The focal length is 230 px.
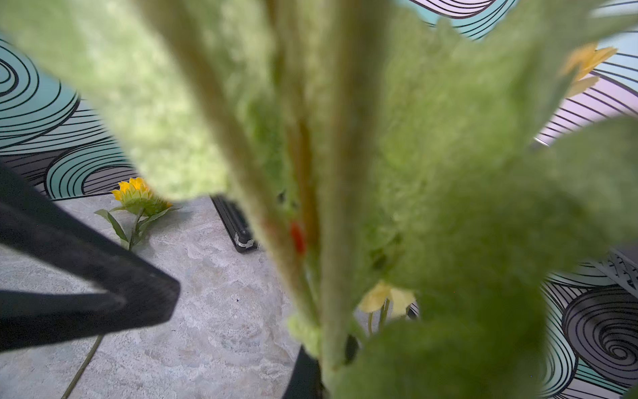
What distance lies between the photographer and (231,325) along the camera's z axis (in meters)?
0.38

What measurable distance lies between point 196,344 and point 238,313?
70mm

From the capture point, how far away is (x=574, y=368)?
362mm

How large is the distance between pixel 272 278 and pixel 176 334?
0.17 m

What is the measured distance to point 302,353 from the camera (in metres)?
0.07

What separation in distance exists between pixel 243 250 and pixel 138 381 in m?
0.23

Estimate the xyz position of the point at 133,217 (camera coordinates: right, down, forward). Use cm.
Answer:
(-35.5, 3.3, 44.6)

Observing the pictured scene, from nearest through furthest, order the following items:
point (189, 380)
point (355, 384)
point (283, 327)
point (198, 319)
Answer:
1. point (355, 384)
2. point (189, 380)
3. point (198, 319)
4. point (283, 327)

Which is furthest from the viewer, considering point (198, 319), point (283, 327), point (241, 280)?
point (241, 280)

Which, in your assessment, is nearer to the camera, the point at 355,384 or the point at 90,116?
the point at 355,384

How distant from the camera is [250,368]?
1.132 ft

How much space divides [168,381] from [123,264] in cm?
33.9

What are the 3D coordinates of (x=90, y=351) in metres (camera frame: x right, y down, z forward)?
(-0.290, 0.179, 0.297)

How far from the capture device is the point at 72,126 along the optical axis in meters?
0.42

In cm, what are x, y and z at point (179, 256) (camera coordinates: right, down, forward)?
(-25.6, 9.7, 42.4)

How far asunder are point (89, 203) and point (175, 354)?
1.053 feet

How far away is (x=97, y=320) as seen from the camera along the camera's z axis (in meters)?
0.07

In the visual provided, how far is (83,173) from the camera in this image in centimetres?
46.6

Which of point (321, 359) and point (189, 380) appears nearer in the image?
point (321, 359)

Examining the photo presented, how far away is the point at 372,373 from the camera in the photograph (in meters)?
0.07

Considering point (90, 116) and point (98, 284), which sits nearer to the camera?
point (98, 284)

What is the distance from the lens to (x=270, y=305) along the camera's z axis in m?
0.42

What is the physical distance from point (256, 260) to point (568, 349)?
1.856 feet
